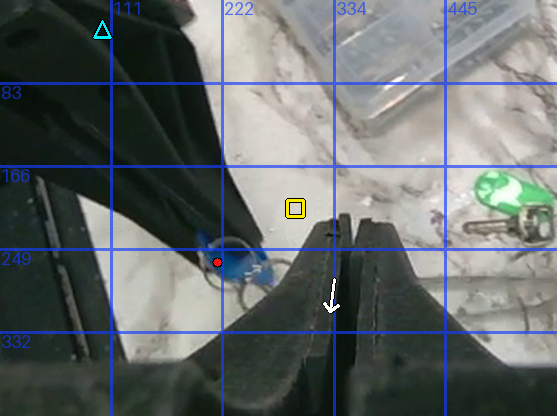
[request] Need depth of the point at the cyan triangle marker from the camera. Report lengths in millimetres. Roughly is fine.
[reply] 210
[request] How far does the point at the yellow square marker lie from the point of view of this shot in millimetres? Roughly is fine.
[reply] 461
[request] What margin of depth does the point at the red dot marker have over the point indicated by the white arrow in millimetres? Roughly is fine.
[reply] 142
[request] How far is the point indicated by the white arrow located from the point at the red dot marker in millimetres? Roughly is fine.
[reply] 144
